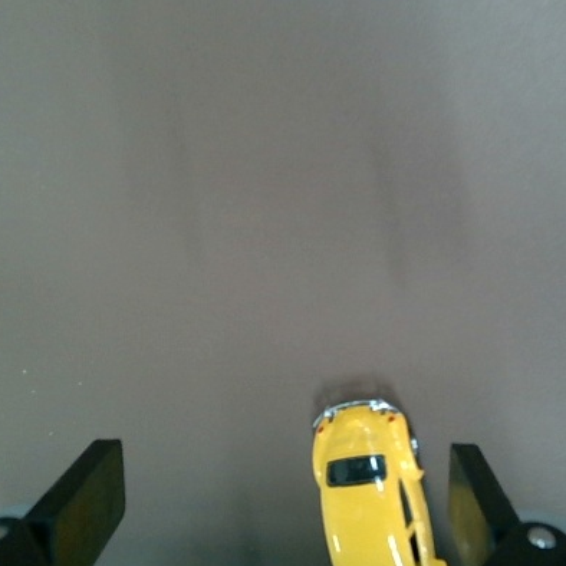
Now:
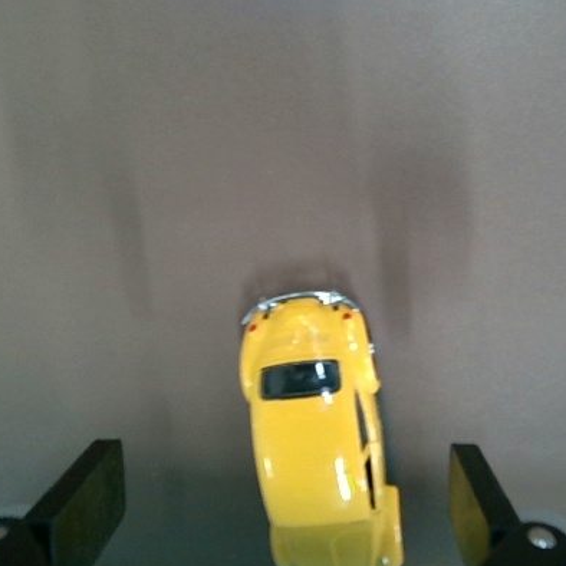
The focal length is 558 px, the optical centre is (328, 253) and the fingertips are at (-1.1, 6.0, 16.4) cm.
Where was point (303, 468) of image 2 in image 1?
[363, 544]
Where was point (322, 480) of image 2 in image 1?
[378, 554]
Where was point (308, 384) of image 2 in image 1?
[364, 474]
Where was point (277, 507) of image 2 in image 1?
out of view
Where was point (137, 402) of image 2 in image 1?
[232, 491]
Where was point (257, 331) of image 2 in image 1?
[324, 432]
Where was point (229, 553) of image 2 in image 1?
out of view
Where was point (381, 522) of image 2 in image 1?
out of view
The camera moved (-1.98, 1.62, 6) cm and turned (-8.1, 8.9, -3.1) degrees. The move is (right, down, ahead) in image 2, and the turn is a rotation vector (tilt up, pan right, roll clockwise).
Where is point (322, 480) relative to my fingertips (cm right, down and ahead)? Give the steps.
Same point in image 1: (378, 554)
Lens distortion: small
Without the rotation = (378, 554) rotated by (8.1, -8.9, 3.1) degrees = (277, 459)
Shift in x = 277 - 322 = -45 px
Pixels from centre = 277 - 328 = -51 px
Depth = (focal length * move right - pixels from centre * move ahead) / shift = (558 * (-1.98) - (-51) * 6) / (-45) = (-1104.84 - (-306)) / (-45) = -798.84 / (-45) = 17.8 cm
Right of the camera = (x - centre x) * depth / focal length = (322 - 328) * 17.8 / 558 = -0.2 cm
Down from the camera = (y - centre y) * depth / focal length = (480 - 253) * 17.8 / 558 = 7.2 cm
From the fingertips = (right, down, depth) - fingertips = (-0.2, 7.2, 17.8) - (-1.1, 6.0, 16.4) = (0.9, 1.2, 1.4) cm
Would closing now pinch that exact spot? maybe
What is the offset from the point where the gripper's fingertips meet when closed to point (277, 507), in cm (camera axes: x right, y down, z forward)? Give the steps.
Same point in image 1: out of view, so can't triangulate
Depth by eye ~ 17.0 cm
Right of the camera = (x - centre x) * depth / focal length = (277 - 328) * 17.0 / 558 = -1.6 cm
Down from the camera = (y - centre y) * depth / focal length = (507 - 253) * 17.0 / 558 = 7.7 cm
From the fingertips = (right, down, depth) - fingertips = (-1.6, 7.7, 17.0) - (-1.1, 6.0, 16.4) = (-0.5, 1.7, 0.6) cm
Would closing now pinch that exact spot? no
